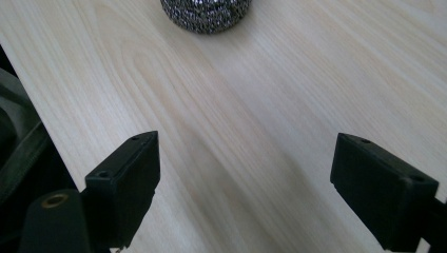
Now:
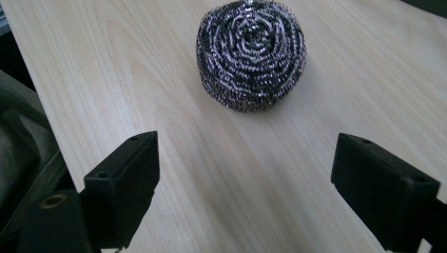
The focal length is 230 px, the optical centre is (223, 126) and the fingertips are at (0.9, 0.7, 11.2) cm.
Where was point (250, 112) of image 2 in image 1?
[213, 34]
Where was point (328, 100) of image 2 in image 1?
[289, 18]
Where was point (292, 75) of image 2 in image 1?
out of view
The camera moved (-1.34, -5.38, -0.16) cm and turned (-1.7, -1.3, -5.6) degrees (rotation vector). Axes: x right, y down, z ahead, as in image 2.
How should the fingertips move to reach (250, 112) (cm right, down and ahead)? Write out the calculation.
Match in image 1: (213, 34)
Lens distortion: small
With the camera's turn undone = (213, 34) rotated by (1.7, 1.3, 5.6) degrees = (228, 26)
Shift in y = 26 − 112 = -86 px
Pixels from centre = 26 − 126 = -100 px
Depth = (focal length × move down − pixels from centre × move ahead) / shift = (230 × (-5.38) − (-100) × (-0.16)) / (-86) = (-1237.4 − 16) / (-86) = -1253.4 / (-86) = 14.6 cm
Right of the camera = (x − centre x) × depth / focal length = (250 − 223) × 14.6 / 230 = 1.7 cm
Down from the camera = (y − centre y) × depth / focal length = (112 − 126) × 14.6 / 230 = -0.9 cm
Offset = (right, down, depth) − fingertips = (1.7, -0.9, 14.6) − (0.9, 0.7, 11.2) = (0.8, -1.6, 3.4) cm
Between the fingers? no
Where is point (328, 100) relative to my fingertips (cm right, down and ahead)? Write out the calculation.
Match in image 1: (289, 18)
Lens distortion: small
With the camera's turn undone = (289, 18) rotated by (1.7, 1.3, 5.6) degrees = (306, 16)
Shift in y = 16 − 100 = -84 px
Pixels from centre = 16 − 126 = -110 px
Depth = (focal length × move down − pixels from centre × move ahead) / shift = (230 × (-5.38) − (-110) × (-0.16)) / (-84) = (-1237.4 − 17.6) / (-84) = -1255 / (-84) = 14.9 cm
Right of the camera = (x − centre x) × depth / focal length = (328 − 223) × 14.9 / 230 = 6.8 cm
Down from the camera = (y − centre y) × depth / focal length = (100 − 126) × 14.9 / 230 = -1.7 cm
Offset = (right, down, depth) − fingertips = (6.8, -1.7, 14.9) − (0.9, 0.7, 11.2) = (5.9, -2.4, 3.7) cm
Between the fingers? no
